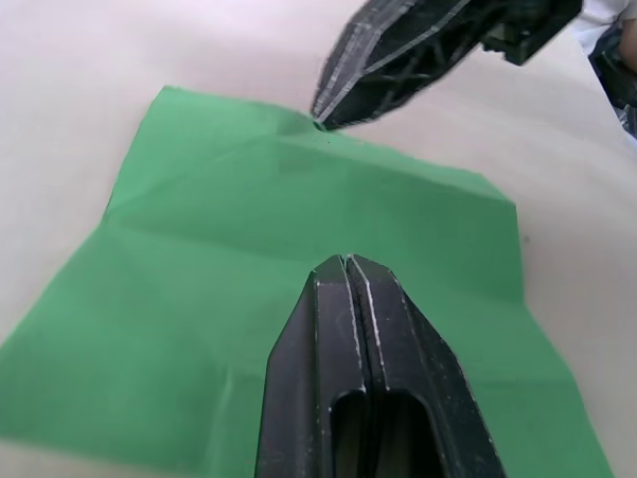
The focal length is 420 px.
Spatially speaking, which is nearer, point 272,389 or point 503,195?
point 272,389

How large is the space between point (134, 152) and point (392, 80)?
0.09 m

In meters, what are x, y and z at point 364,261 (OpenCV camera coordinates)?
(0.009, 0.005, 0.086)

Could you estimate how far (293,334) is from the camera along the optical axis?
0.07 meters

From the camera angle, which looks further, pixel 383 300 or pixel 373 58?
pixel 373 58

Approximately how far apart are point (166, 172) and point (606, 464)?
0.17 meters

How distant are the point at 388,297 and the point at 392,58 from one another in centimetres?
7.4

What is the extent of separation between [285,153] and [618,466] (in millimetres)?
145

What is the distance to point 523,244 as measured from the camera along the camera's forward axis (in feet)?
0.58

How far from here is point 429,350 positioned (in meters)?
0.07

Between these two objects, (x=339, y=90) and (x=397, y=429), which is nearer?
(x=397, y=429)

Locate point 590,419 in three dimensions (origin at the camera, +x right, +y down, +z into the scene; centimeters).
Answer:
(8.7, 5.7, 13.2)

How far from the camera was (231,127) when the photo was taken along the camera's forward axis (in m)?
0.16

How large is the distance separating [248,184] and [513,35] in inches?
4.00

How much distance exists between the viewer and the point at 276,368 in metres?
0.06

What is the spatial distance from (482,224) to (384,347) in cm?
12.0

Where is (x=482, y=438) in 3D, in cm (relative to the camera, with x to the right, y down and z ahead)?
(2.2, 2.7, 5.6)

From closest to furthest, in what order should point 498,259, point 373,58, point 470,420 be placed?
point 470,420 < point 373,58 < point 498,259

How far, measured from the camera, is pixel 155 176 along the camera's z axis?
140 millimetres

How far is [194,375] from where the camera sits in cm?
9.5

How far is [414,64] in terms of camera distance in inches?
4.67

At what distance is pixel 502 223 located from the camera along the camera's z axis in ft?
0.56

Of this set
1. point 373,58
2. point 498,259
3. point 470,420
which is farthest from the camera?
point 498,259
